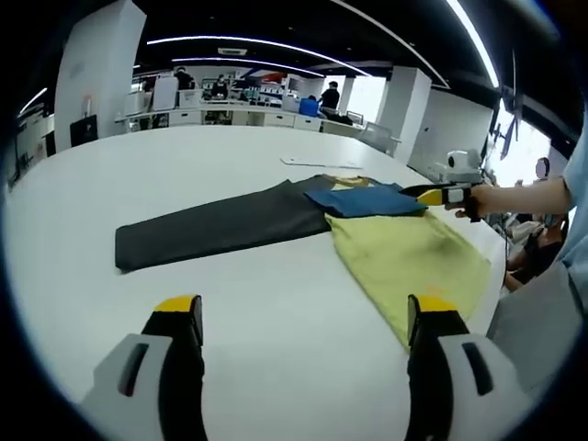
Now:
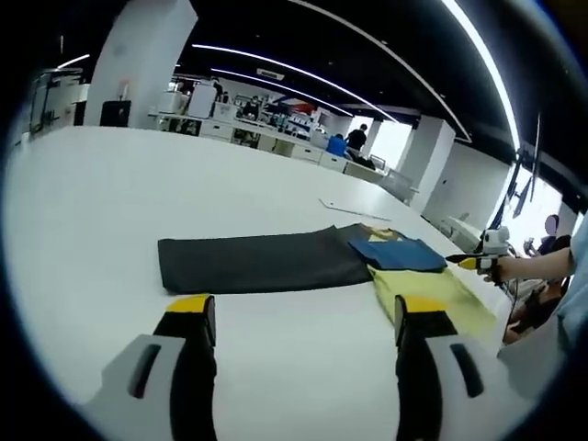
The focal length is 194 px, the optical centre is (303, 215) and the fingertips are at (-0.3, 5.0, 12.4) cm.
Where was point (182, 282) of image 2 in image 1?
[134, 260]
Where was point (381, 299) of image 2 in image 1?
[338, 247]
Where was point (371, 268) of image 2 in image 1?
[329, 217]
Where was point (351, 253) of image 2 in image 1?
[307, 204]
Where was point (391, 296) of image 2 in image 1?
[351, 245]
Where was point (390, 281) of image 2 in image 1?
[349, 228]
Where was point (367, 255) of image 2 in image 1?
[323, 204]
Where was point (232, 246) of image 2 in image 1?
[181, 218]
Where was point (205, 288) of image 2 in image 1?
[152, 261]
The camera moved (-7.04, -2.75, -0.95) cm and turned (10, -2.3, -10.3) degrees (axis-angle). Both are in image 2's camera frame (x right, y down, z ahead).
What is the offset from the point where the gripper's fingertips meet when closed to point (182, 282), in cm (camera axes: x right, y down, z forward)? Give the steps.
Same point in image 1: (134, 260)
Lens distortion: too large to triangulate
Estimated depth ≈ 16.9 cm
Right of the camera ≈ -12.9 cm
Down from the camera ≈ 7.1 cm
From the fingertips = (right, down, depth) - fingertips = (-12.9, 7.1, 16.9) - (-0.3, 5.0, 12.4) = (-12.6, 2.1, 4.5) cm
Would closing now pinch that exact spot? no
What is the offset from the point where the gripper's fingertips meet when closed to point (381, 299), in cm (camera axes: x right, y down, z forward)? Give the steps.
Same point in image 1: (338, 247)
Lens distortion: too large to triangulate
Estimated depth ≈ 25.5 cm
Right of the camera ≈ 11.8 cm
Down from the camera ≈ 12.5 cm
From the fingertips = (right, down, depth) - fingertips = (11.8, 12.5, 25.5) - (-0.3, 5.0, 12.4) = (12.1, 7.5, 13.1) cm
Would closing now pinch that exact spot? no
